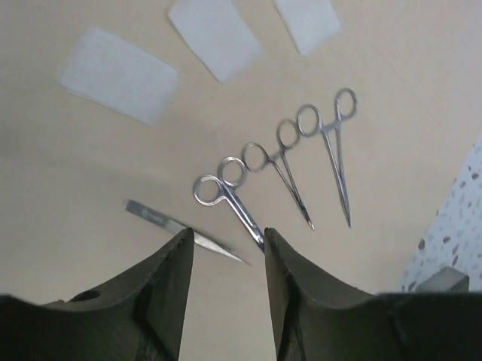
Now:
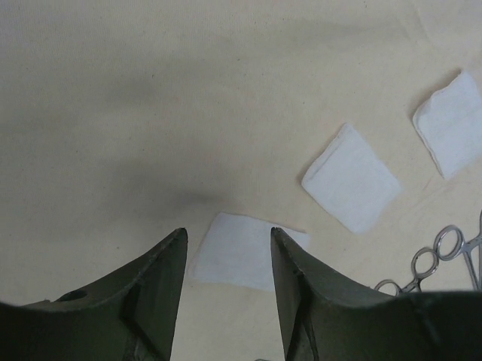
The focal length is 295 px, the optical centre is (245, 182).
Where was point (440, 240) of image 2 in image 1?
[300, 115]
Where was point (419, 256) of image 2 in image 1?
[283, 126]
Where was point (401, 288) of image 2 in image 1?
[269, 155]
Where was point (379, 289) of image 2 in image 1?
[248, 150]
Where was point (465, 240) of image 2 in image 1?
[323, 122]
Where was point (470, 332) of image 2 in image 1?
on the gripper
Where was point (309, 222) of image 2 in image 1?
[178, 59]
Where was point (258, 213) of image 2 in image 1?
[127, 35]
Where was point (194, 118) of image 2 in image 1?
out of view
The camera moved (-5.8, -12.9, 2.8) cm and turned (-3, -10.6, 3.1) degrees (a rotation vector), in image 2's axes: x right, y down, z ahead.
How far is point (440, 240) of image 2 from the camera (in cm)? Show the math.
In image 1: (300, 115)
Lens distortion: small
With the camera's turn undone = (300, 115) rotated by (3, 10.6, -3.1) degrees = (356, 90)
Disparity in y = 90 - 240 = -150 px
Pixels from centre = 90 - 182 = -92 px
Depth = (focal length * move down - pixels from centre * move ahead) / disparity = (295 * (-12.9) - (-92) * 2.8) / (-150) = (-3805.5 - (-257.6)) / (-150) = -3547.9 / (-150) = 23.7 cm
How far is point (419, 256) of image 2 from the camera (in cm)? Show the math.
In image 1: (283, 126)
Lens distortion: small
With the camera's turn undone = (283, 126) rotated by (3, 10.6, -3.1) degrees = (338, 103)
Disparity in y = 103 - 256 = -153 px
Pixels from centre = 103 - 182 = -79 px
Depth = (focal length * move down - pixels from centre * move ahead) / disparity = (295 * (-12.9) - (-79) * 2.8) / (-153) = (-3805.5 - (-221.2)) / (-153) = -3584.3 / (-153) = 23.4 cm
